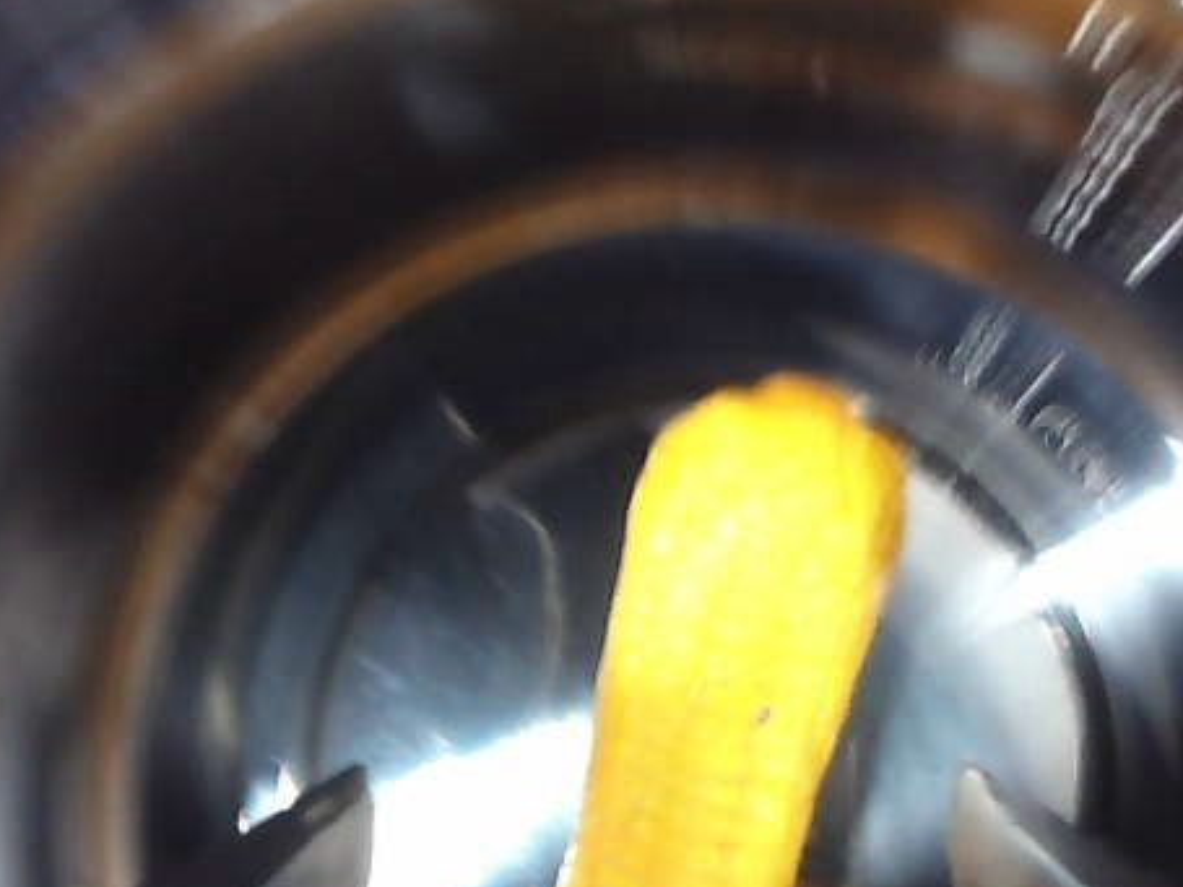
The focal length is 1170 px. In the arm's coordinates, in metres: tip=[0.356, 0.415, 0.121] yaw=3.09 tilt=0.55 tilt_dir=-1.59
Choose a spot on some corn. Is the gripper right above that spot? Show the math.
Corn: pixel (721, 779)
Where the gripper would land: (666, 794)
Error right in the image ≈ 0.007 m
Error up in the image ≈ 0.002 m
Image right, in the arm's axes = (cos(yaw), sin(yaw)) = (cos(3.09), sin(3.09)) = (-0.999, 0.052)
Image up, in the arm's axes = (-sin(yaw), cos(yaw)) = (-0.052, -0.999)
Move = error right * image right + error up * image up = 0.007 * (-0.999, 0.052) + 0.002 * (-0.052, -0.999) = (-0.007, -0.002) m
Target = tip + move = (0.356, 0.415) + (-0.007, -0.002) = (0.349, 0.413) m
Distance to move = sqrt((-0.007)^2 + (-0.002)^2) = 0.007 m
Lined up (within 0.02 m)? 0.007 < 0.02, so yes
